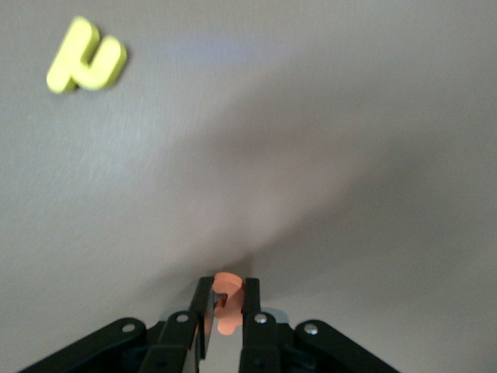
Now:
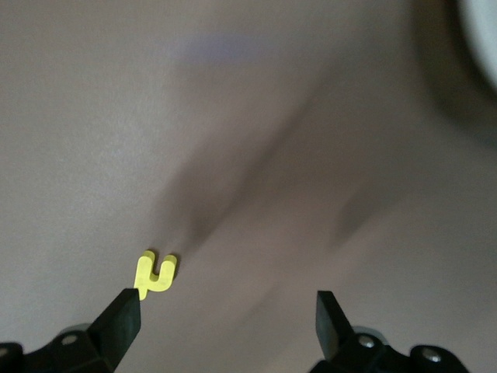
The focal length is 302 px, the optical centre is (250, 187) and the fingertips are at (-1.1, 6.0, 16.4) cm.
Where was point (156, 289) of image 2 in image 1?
[83, 82]
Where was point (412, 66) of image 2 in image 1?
out of view
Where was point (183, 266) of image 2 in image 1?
[132, 69]
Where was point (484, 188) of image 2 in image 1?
out of view
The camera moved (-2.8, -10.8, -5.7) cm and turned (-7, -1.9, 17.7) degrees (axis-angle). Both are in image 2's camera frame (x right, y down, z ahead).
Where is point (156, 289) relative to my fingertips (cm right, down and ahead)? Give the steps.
Match in image 1: (83, 82)
Lens distortion: small
With the camera's turn undone = (83, 82) rotated by (7, 1.9, -17.7) degrees = (59, 99)
Parallax in y = 99 - 289 = -190 px
Pixels from centre = 99 - 187 = -88 px
Depth = (focal length * move down - pixels from centre * move ahead) / parallax = (302 * (-10.8) - (-88) * (-5.7)) / (-190) = (-3261.6 - 501.6) / (-190) = -3763.2 / (-190) = 19.8 cm
Right of the camera = (x - centre x) * depth / focal length = (156 - 250) * 19.8 / 302 = -6.2 cm
Down from the camera = (y - centre y) * depth / focal length = (289 - 187) * 19.8 / 302 = 6.7 cm
Offset = (right, down, depth) - fingertips = (-6.2, 6.7, 19.8) - (-1.1, 6.0, 16.4) = (-5.1, 0.7, 3.4) cm
Is that point where the fingertips would close? no
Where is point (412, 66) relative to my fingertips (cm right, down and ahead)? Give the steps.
Match in image 1: out of view, so can't triangulate
Estimated depth: about 16.8 cm
Right of the camera: about 9.2 cm
Down from the camera: about -6.8 cm
Offset = (right, down, depth) - fingertips = (9.2, -6.8, 16.8) - (-1.1, 6.0, 16.4) = (10.3, -12.8, 0.4) cm
Is that point where the fingertips would close? no
